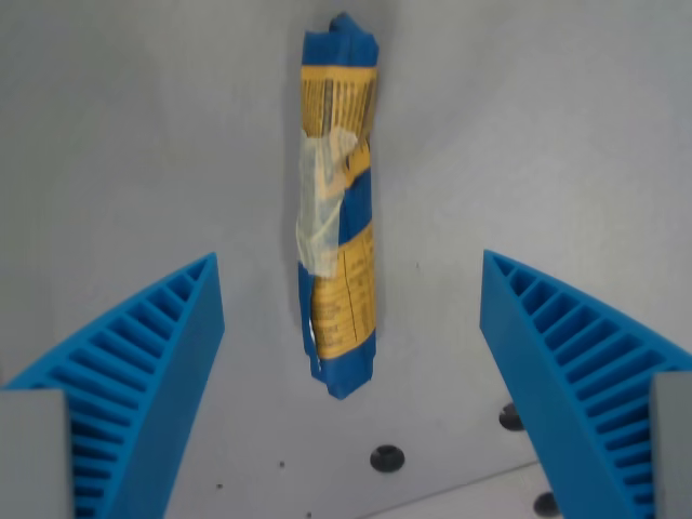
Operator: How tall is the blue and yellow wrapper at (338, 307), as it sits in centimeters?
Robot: approximately 3.8 centimeters
